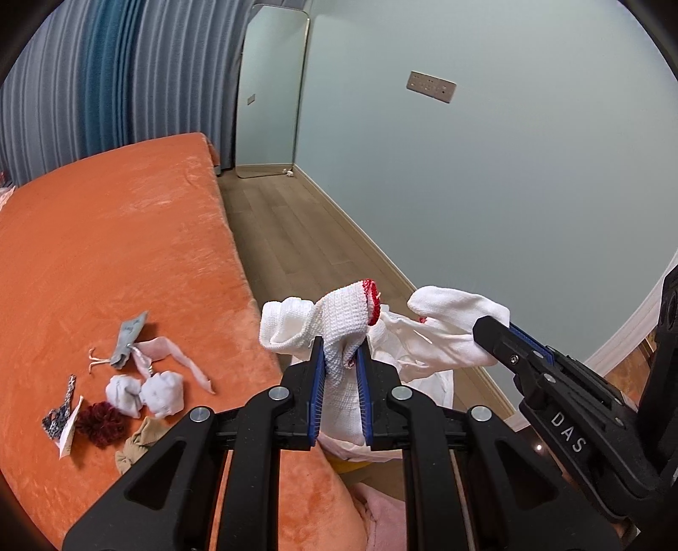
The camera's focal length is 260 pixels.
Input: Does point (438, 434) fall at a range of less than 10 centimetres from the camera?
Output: Yes.
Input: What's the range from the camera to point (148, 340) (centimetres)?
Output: Approx. 32.0 centimetres.
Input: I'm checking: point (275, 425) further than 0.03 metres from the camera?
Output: Yes.
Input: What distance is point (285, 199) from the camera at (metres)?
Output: Approx. 1.686 metres.
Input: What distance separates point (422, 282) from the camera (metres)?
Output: Approx. 1.141 metres.
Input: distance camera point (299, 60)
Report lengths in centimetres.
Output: Approx. 146.8 centimetres.
